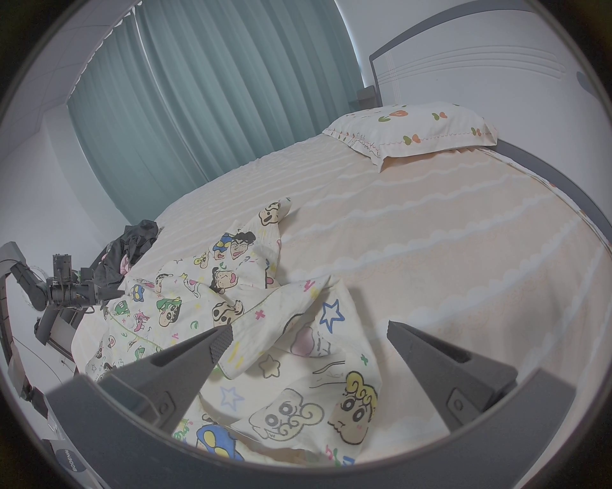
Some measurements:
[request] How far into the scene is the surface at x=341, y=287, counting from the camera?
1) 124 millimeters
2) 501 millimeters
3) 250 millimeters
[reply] 1
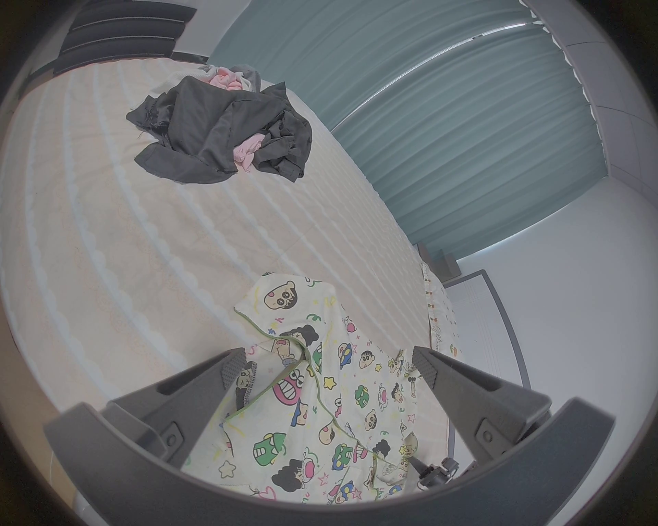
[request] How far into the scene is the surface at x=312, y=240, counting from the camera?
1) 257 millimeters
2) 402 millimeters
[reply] 2
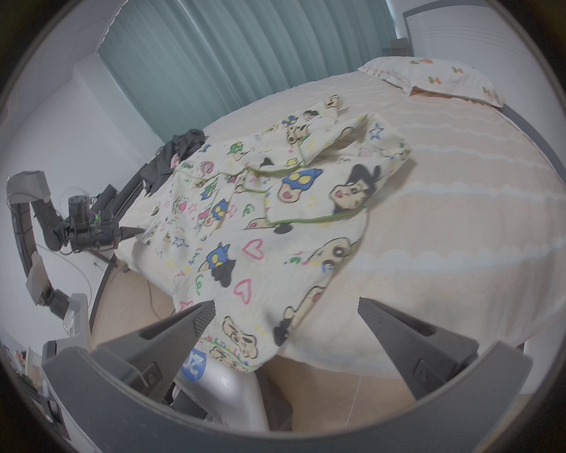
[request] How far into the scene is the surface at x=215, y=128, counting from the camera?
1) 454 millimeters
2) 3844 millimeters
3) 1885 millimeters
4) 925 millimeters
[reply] 4
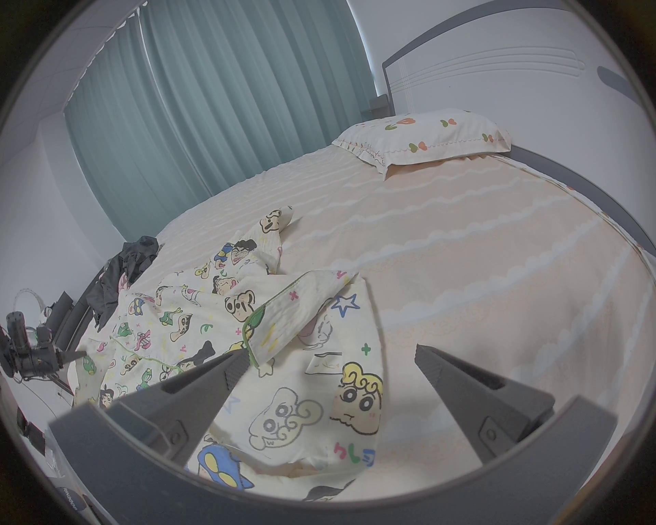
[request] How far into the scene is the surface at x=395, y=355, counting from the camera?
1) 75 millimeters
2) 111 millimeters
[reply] 2
